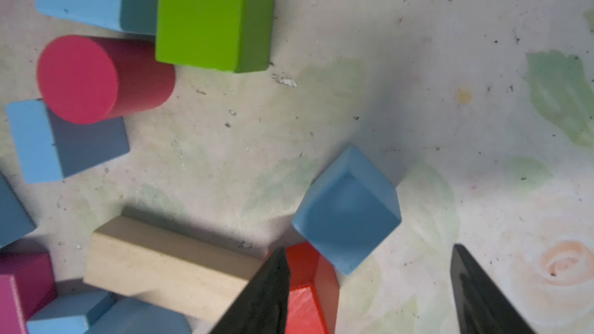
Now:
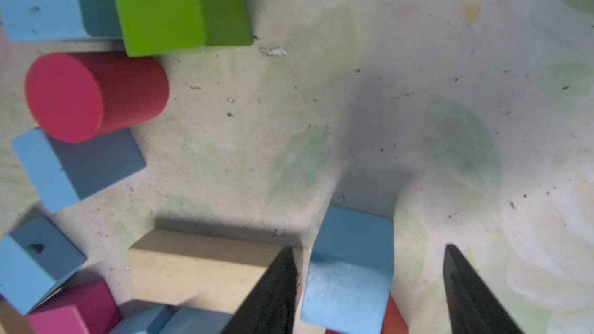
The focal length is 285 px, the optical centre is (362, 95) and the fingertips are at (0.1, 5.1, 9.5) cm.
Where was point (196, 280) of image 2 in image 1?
[156, 275]
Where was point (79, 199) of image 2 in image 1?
[62, 177]
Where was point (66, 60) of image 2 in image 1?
[91, 45]
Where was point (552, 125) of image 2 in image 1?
[506, 207]
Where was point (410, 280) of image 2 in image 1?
[357, 314]
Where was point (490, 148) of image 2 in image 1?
[453, 213]
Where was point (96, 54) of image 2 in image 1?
[118, 42]
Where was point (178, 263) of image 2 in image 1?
[141, 255]
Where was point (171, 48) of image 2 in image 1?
[199, 65]
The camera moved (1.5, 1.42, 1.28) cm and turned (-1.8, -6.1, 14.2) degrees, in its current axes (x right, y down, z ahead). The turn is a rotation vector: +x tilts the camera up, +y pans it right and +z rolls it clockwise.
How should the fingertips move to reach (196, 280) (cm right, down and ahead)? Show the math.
In image 1: (156, 275)
Lens distortion: small, but non-square pixels can throw off triangulation
Depth by eye ~ 12.5 cm
Right of the camera ~ -7.3 cm
Down from the camera ~ 7.6 cm
Offset = (right, down, depth) - fingertips = (-7.3, 7.6, 12.5) - (0.1, 5.1, 9.5) = (-7.4, 2.5, 3.0) cm
Between the fingers? no
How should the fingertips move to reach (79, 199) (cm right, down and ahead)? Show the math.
In image 1: (62, 177)
Lens distortion: small
Corrected for the turn = (62, 177) rotated by (1.8, 6.1, -14.2) degrees = (146, 221)
Parallax in x = 146 - 79 = 67 px
Pixels from centre = 146 - 362 = -216 px
Depth = (focal length * move right - pixels from centre * move ahead) / parallax = (285 * 1.5 - (-216) * 1.28) / 67 = (427.5 - (-276.48)) / 67 = 703.98 / 67 = 10.5 cm
Right of the camera ~ -10.5 cm
Down from the camera ~ 3.6 cm
Offset = (right, down, depth) - fingertips = (-10.5, 3.6, 10.5) - (0.1, 5.1, 9.5) = (-10.6, -1.5, 1.0) cm
Between the fingers? no
